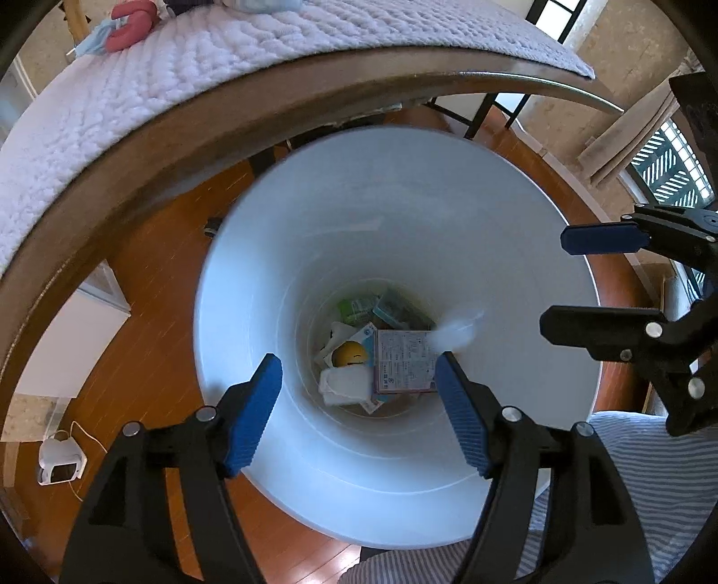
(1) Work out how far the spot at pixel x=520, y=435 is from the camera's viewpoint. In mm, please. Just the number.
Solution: 60
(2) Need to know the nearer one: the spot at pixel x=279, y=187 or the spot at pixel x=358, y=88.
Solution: spot at pixel x=358, y=88
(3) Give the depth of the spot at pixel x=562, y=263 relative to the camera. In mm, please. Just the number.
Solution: 167
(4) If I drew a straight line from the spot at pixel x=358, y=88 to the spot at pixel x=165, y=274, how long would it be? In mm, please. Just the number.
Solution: 952
